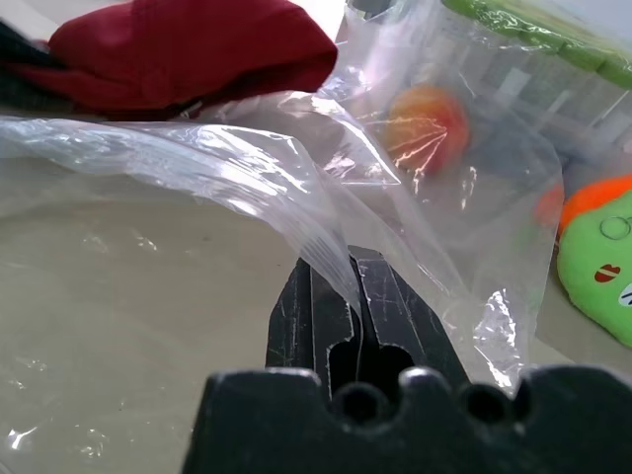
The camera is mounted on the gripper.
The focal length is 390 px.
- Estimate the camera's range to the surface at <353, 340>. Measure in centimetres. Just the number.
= 6.5
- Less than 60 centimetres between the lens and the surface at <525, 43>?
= Yes.
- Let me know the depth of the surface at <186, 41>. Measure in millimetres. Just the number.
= 179
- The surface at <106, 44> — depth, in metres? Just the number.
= 0.185
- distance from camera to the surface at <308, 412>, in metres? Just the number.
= 0.054
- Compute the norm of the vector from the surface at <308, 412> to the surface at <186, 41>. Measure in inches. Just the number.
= 7.1
